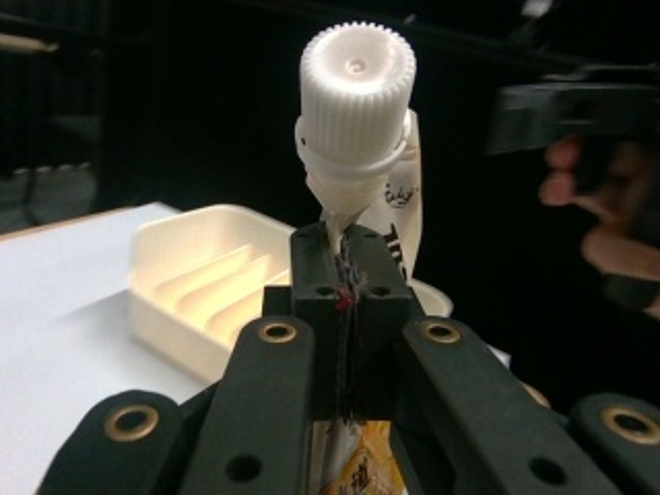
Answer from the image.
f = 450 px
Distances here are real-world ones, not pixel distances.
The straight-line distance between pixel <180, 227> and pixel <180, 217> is 0.009 m.
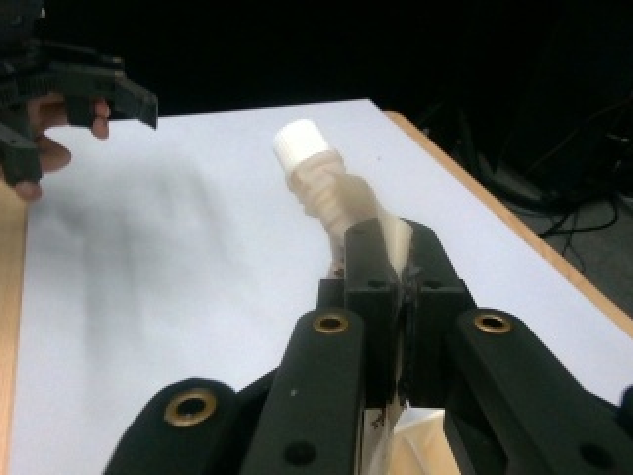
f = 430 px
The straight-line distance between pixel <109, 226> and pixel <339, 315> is 0.438 m.
